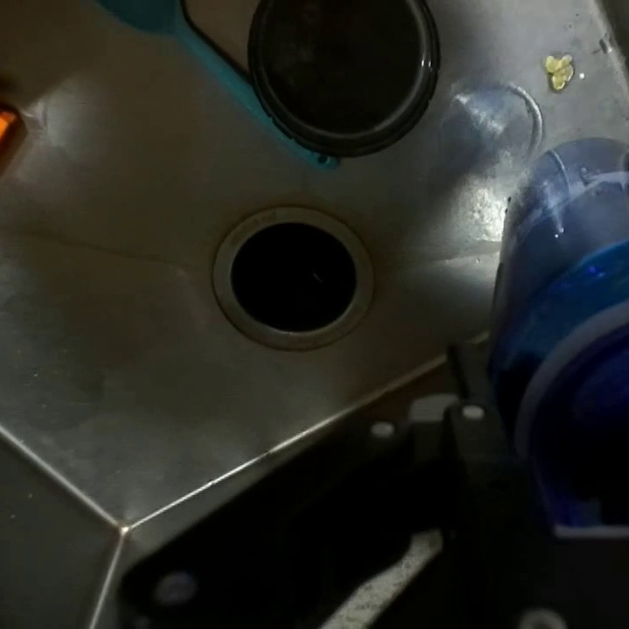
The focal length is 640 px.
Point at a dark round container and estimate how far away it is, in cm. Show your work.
Position in the image: (343, 55)
Opposite edges: (252, 78), (436, 78)
Size in the image = 436 - 252 = 184 px
Real size ≈ 10.9 cm
Depth = focal length × real size / size in the image = 640 × 10.9 / 184 = 37.9 cm
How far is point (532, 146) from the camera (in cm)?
42.6
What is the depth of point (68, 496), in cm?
53.0
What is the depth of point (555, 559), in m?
0.082
